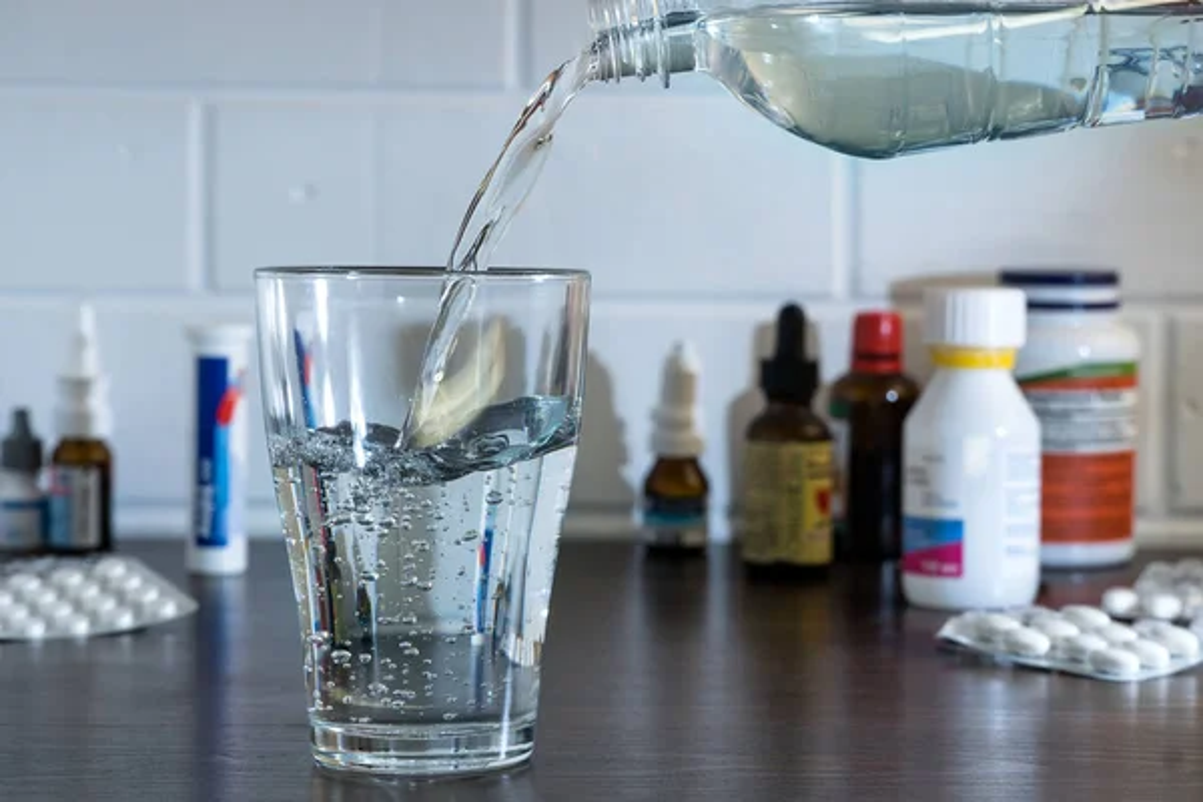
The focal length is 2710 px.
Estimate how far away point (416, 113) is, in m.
1.13
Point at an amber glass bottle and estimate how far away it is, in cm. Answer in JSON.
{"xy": [788, 464], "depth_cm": 105.4}
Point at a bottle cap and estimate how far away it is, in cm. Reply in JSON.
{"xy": [83, 385], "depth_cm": 107.6}
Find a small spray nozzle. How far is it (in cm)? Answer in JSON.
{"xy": [678, 406], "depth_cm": 109.9}
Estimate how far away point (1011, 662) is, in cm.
91.3
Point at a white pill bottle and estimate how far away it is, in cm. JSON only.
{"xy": [971, 460], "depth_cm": 98.2}
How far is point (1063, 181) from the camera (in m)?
1.15
